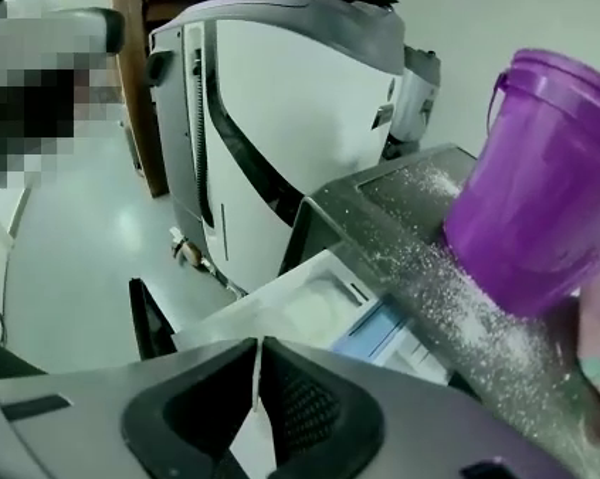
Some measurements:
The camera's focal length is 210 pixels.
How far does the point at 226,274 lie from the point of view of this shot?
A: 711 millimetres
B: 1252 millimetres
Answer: A
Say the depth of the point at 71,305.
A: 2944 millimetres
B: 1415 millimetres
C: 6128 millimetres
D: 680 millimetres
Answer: D
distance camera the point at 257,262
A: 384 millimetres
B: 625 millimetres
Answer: B
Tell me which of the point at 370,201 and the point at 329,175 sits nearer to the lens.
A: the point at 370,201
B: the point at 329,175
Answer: A
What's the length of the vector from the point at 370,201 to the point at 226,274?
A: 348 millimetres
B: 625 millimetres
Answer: B
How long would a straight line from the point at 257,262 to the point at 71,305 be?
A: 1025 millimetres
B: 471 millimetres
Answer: A
